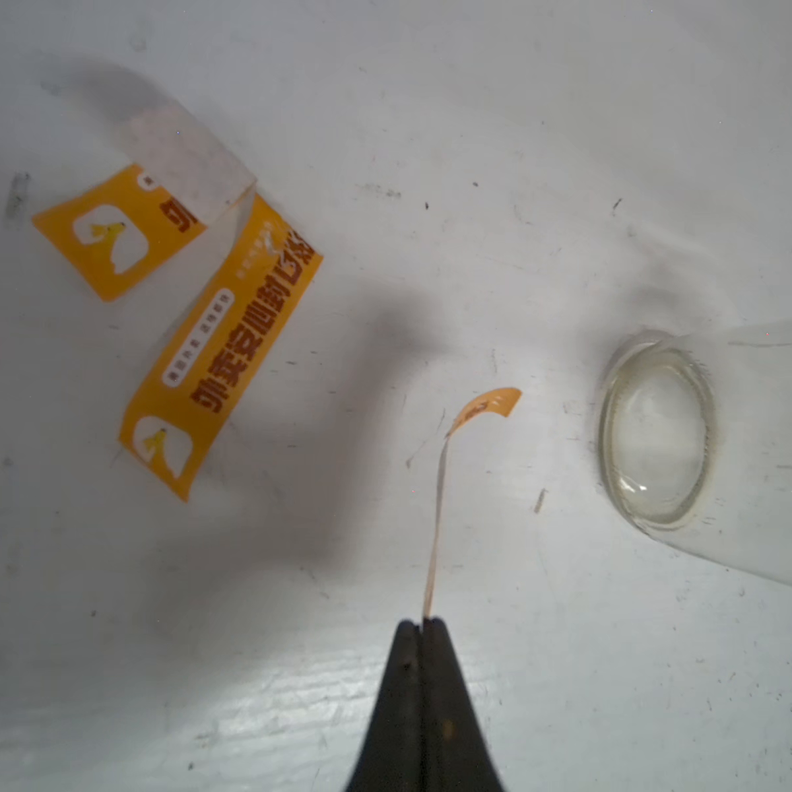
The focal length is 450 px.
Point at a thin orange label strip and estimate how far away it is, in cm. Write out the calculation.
Location: (193, 386)
Endpoints: (149, 468), (287, 223)
Span in pixels = √((287 − 149)² + (468 − 223)²) = 281 px
Actual span ≈ 6.5 cm
Distance = focal length × actual span / span in pixels = 450 × 6.5 / 281 = 10.4 cm
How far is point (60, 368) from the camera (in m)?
0.097
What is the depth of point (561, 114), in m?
0.162
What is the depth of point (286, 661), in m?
0.115
